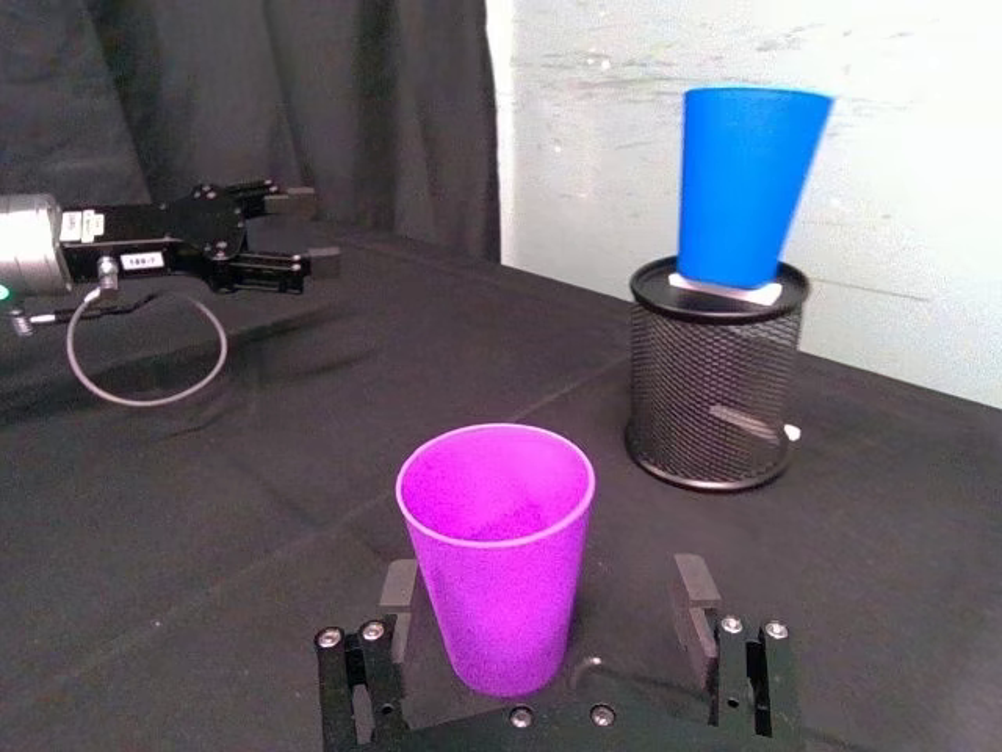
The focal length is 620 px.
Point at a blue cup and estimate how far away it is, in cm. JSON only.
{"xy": [749, 144], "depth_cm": 25.3}
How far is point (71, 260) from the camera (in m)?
0.34
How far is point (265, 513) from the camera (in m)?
0.31
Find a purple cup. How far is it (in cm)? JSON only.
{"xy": [495, 494], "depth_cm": 23.2}
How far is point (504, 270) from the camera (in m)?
0.65
